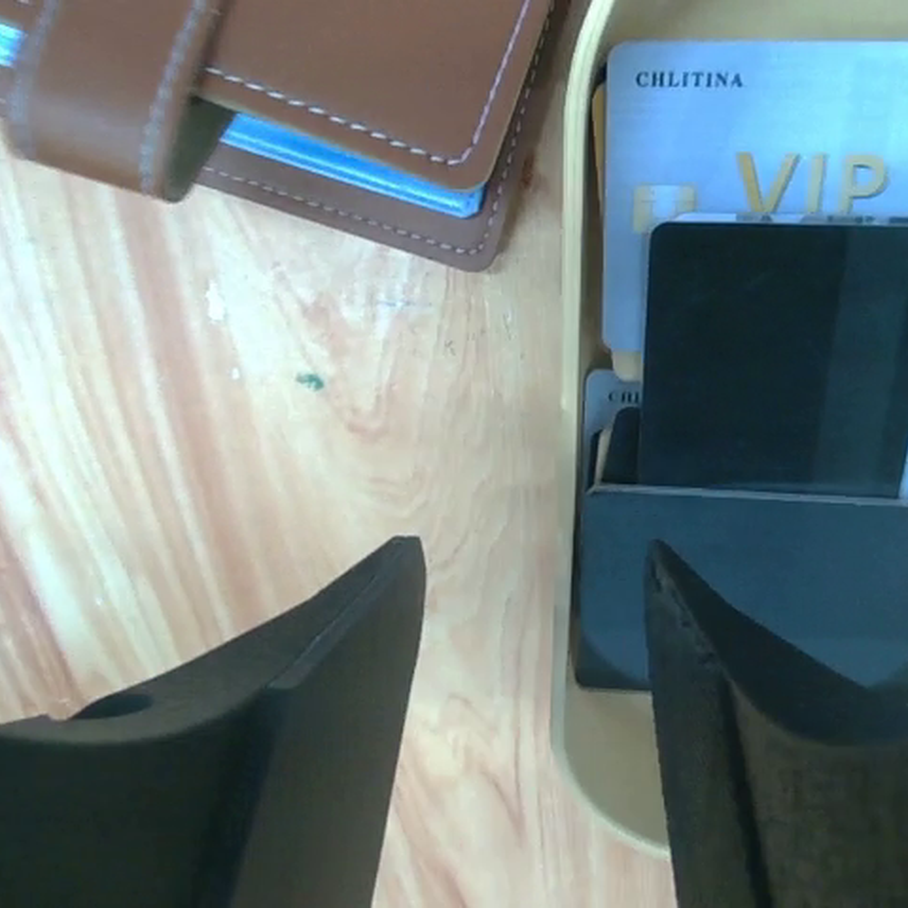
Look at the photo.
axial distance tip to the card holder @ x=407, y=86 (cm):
4
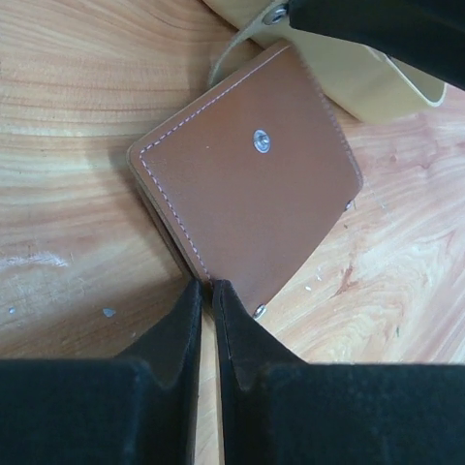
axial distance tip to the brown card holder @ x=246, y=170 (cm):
4
